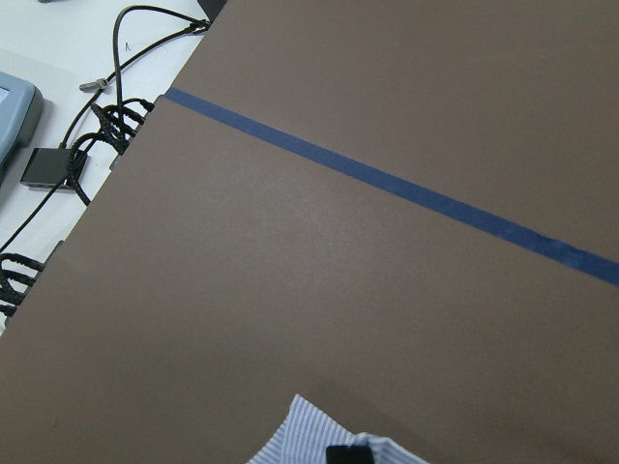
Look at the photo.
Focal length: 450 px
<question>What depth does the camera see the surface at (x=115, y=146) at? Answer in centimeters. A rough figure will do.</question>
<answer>Somewhere near 37 cm.</answer>
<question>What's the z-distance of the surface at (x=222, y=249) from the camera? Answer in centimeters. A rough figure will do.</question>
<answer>The camera is 27 cm from the surface at (x=222, y=249).</answer>
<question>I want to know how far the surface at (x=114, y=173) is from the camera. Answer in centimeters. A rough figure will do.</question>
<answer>Around 32 cm.</answer>
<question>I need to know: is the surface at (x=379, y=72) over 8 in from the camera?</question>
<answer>yes</answer>
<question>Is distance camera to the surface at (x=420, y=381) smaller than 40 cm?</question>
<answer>yes</answer>
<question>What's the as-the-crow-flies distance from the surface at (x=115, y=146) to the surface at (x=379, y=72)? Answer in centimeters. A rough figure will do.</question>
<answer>Estimated: 22 cm.</answer>
